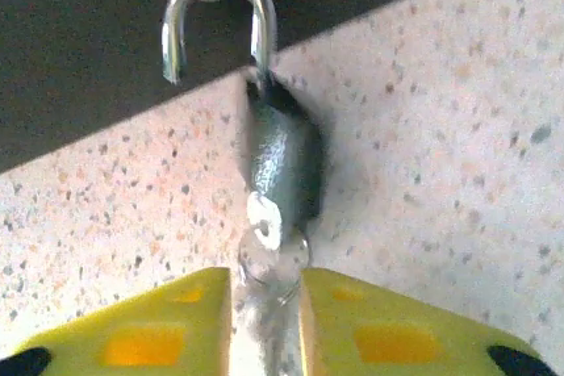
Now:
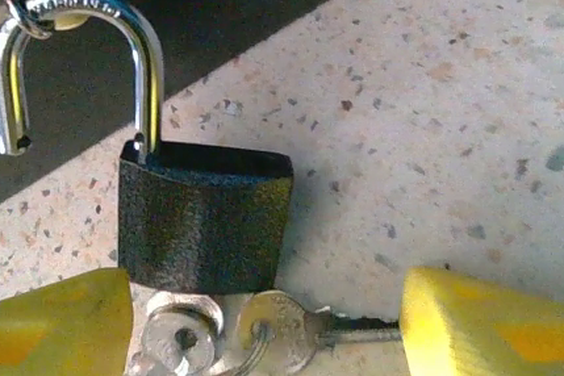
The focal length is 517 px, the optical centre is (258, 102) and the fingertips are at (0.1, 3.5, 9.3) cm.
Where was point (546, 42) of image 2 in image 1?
[536, 57]
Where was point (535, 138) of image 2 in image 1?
[523, 120]
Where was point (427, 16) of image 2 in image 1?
[454, 31]
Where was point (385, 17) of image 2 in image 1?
[423, 29]
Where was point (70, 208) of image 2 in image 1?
[148, 151]
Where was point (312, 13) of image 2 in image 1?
[367, 21]
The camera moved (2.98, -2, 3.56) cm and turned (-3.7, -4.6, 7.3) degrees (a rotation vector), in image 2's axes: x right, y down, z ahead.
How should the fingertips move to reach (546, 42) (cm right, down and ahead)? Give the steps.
In image 1: (536, 57)
Lens distortion: small
Without the rotation = (536, 57) rotated by (3.7, 4.6, -7.3) degrees = (584, -20)
Shift in y = -20 - 42 = -62 px
Pixels from centre = -20 - 102 = -122 px
Depth = (focal length * move down - pixels from centre * move ahead) / shift = (517 * (-2) - (-122) * 3.56) / (-62) = (-1034 - (-434.32)) / (-62) = -599.68 / (-62) = 9.7 cm
Right of the camera = (x - centre x) * depth / focal length = (546 - 258) * 9.7 / 517 = 5.4 cm
Down from the camera = (y - centre y) * depth / focal length = (42 - 102) * 9.7 / 517 = -1.1 cm
From the fingertips = (right, down, depth) - fingertips = (5.4, -1.1, 9.7) - (0.1, 3.5, 9.3) = (5.3, -4.6, 0.4) cm
Between the fingers? no
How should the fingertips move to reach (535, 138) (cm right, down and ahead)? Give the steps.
In image 1: (523, 120)
Lens distortion: small
Without the rotation = (523, 120) rotated by (3.7, 4.6, -7.3) degrees = (576, 49)
Shift in y = 49 - 138 = -89 px
Pixels from centre = 49 - 102 = -53 px
Depth = (focal length * move down - pixels from centre * move ahead) / shift = (517 * (-2) - (-53) * 3.56) / (-89) = (-1034 - (-188.68)) / (-89) = -845.32 / (-89) = 9.5 cm
Right of the camera = (x - centre x) * depth / focal length = (535 - 258) * 9.5 / 517 = 5.1 cm
Down from the camera = (y - centre y) * depth / focal length = (138 - 102) * 9.5 / 517 = 0.7 cm
From the fingertips = (right, down, depth) - fingertips = (5.1, 0.7, 9.5) - (0.1, 3.5, 9.3) = (5.0, -2.8, 0.2) cm
Between the fingers? no
